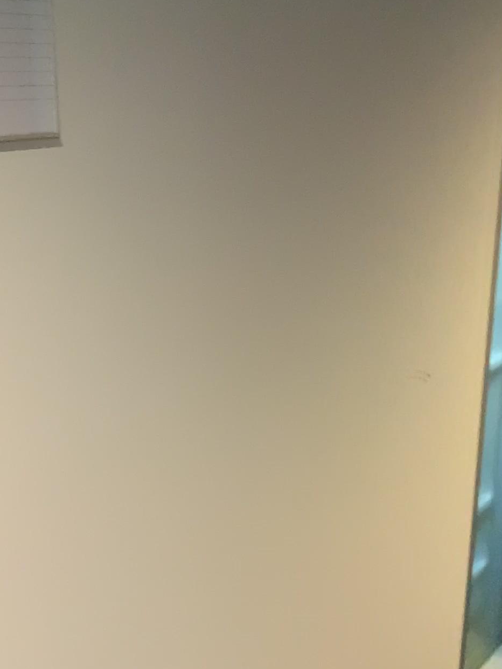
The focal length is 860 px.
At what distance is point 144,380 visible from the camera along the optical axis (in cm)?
95

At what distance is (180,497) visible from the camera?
1.04 meters

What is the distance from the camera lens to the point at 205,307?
1007 mm

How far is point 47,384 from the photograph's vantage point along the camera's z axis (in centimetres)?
85

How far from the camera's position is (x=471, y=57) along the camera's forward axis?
1.34m

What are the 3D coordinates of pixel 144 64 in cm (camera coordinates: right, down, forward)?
(-11, -27, 85)

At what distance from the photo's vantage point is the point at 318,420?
123 centimetres

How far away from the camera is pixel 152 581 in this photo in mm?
1040

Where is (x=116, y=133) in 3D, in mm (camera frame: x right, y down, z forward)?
(-134, -200, 845)

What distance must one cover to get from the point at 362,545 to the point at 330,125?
0.69 meters

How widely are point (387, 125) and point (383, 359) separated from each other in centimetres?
36

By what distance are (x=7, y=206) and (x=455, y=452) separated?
1.10m

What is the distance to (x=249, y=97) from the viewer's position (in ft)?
3.21

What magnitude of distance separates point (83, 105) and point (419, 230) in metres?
0.70

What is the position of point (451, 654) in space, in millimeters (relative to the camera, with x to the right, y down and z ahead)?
(407, 647, 1801)

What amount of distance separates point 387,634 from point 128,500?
0.78 metres

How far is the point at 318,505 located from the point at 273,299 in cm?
36

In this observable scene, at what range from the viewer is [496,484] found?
84.7 inches
